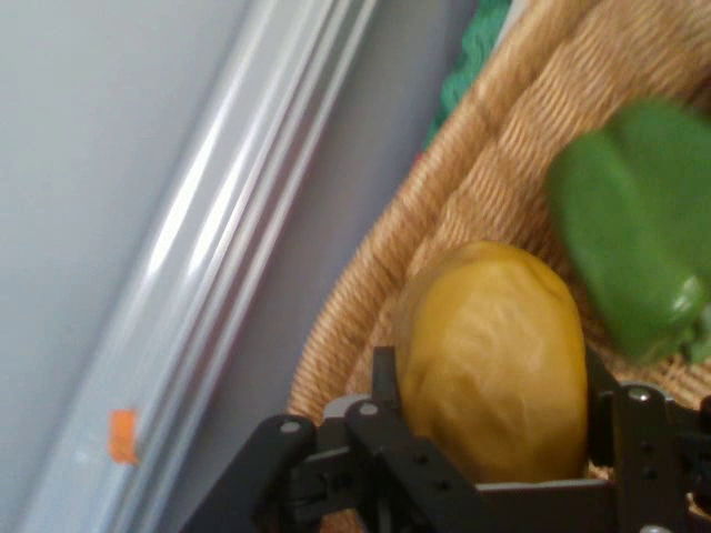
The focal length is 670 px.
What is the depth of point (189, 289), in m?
0.41
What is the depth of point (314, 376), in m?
0.24
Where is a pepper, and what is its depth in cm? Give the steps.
Location: (632, 250)
Opposite edges: (628, 104), (628, 360)
Apparent size = 360 - 104 = 256 px
True size ~ 9.0 cm
Distance = focal length * true size / apparent size = 670 * 9.0 / 256 = 23.6 cm
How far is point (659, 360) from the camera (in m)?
0.23
